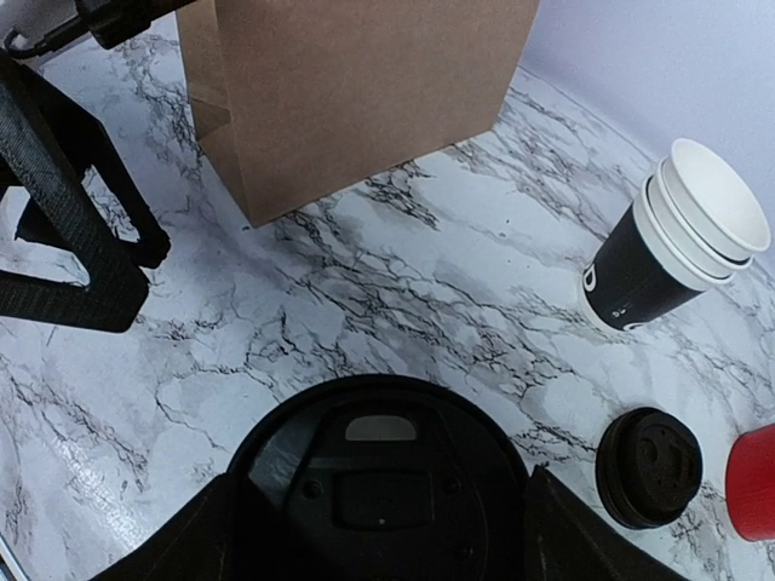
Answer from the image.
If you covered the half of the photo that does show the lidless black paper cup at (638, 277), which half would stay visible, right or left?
Left

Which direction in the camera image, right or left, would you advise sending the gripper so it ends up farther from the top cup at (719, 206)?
Left

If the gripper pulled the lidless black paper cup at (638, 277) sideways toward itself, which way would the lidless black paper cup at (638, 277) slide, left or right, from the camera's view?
Left

